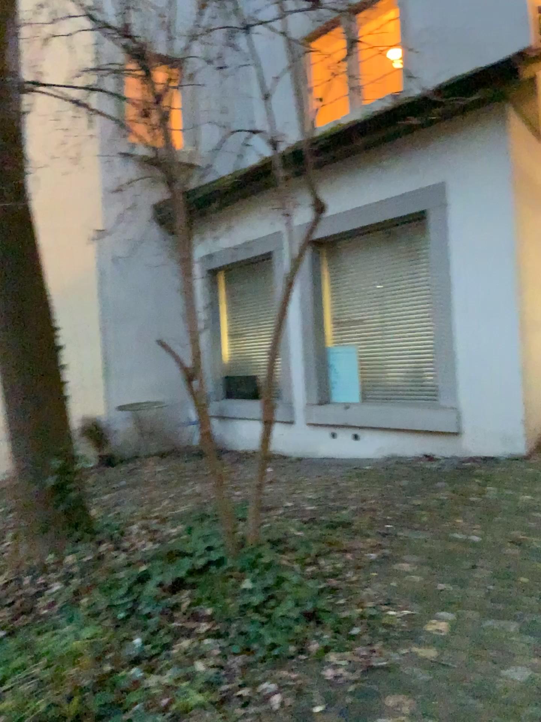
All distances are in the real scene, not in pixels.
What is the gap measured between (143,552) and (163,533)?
0.33 m

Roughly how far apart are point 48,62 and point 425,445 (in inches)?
151

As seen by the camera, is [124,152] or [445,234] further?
[445,234]

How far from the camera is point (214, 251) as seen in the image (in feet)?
12.0

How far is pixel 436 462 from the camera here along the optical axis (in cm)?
489

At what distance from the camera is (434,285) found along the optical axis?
493cm

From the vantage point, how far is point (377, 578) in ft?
9.30

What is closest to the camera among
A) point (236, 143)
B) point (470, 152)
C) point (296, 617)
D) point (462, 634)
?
point (462, 634)

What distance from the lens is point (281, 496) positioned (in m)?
4.25

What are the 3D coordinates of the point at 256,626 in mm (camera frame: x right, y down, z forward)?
(-53, 1115, 2449)

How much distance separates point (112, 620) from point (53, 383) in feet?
4.59

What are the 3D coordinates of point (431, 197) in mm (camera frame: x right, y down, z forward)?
(1300, -1250, 4816)

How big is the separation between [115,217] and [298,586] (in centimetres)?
225

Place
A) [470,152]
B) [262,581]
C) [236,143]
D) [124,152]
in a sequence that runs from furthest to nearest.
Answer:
1. [470,152]
2. [124,152]
3. [236,143]
4. [262,581]

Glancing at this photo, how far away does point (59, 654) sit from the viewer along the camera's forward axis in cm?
198

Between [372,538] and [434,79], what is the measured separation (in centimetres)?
235

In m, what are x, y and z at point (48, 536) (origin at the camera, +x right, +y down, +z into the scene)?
(-1.22, 1.01, 3.31)

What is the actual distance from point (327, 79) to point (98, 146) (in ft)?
4.30

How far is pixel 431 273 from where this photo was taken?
496cm

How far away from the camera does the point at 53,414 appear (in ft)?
11.1

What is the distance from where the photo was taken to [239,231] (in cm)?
365

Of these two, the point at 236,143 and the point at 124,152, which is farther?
the point at 124,152

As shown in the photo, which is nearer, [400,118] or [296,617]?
[296,617]
